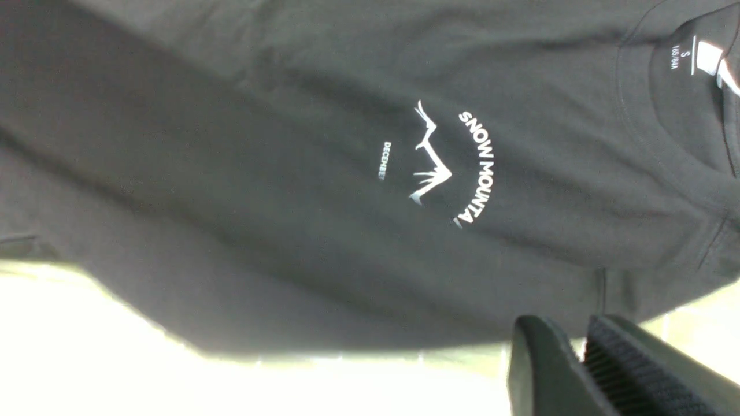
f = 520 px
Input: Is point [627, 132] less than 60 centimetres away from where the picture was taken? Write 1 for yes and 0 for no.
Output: 1
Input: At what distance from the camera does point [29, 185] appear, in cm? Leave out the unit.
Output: 34
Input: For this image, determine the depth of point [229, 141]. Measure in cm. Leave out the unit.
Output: 35
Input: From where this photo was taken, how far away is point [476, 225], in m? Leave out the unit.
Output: 0.34
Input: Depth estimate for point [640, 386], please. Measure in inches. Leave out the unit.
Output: 3
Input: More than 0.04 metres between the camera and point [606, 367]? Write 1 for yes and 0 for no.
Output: 1
